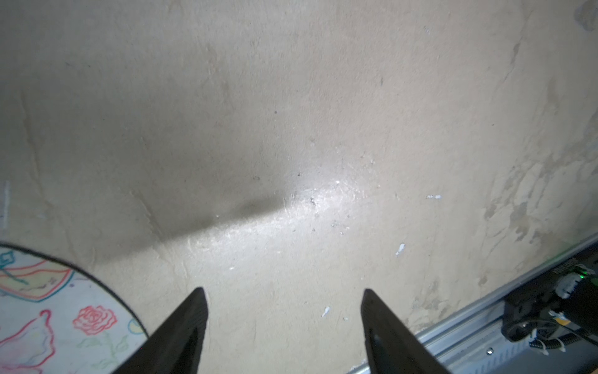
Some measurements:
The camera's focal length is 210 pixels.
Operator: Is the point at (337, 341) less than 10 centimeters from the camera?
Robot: no
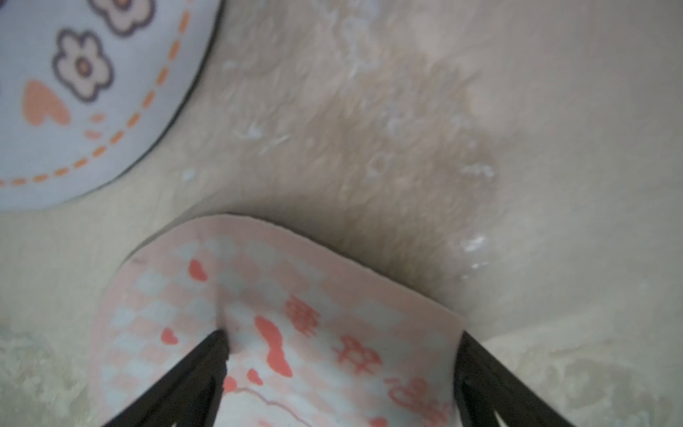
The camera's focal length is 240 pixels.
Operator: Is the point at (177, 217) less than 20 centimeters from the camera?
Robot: yes
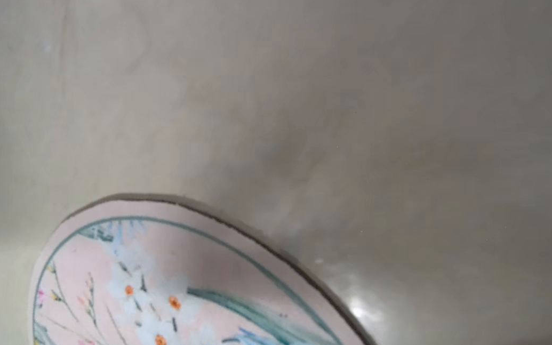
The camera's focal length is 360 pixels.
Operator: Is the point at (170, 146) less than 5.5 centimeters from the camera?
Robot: no
